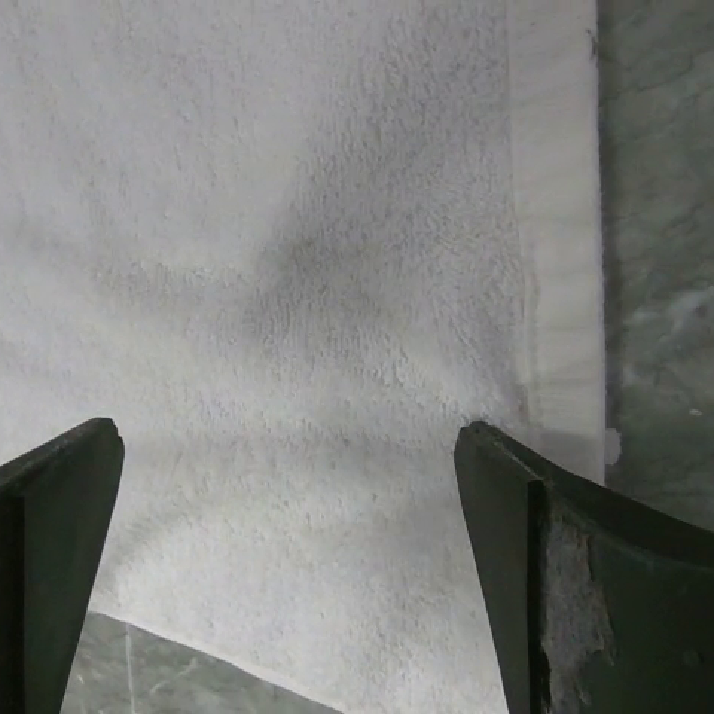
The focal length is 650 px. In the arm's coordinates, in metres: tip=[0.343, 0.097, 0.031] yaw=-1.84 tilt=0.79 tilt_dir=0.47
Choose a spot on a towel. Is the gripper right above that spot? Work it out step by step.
Towel: at (211, 222)
Where the gripper would land: (347, 400)
Error right in the image ≈ -0.043 m
Error up in the image ≈ 0.044 m
Image right, in the arm's axes = (cos(yaw), sin(yaw)) = (cos(-1.84), sin(-1.84)) = (-0.266, -0.964)
Image up, in the arm's axes = (-sin(yaw), cos(yaw)) = (0.964, -0.266)
Move = error right * image right + error up * image up = -0.043 * (-0.266, -0.964) + 0.044 * (0.964, -0.266) = (0.054, 0.030) m
New position = tip + move = (0.343, 0.097) + (0.054, 0.030) = (0.397, 0.127) m
Distance to move = sqrt(0.054^2 + 0.030^2) = 0.062 m
Lined up (within 0.02 m)? 0.062 >= 0.02, so no
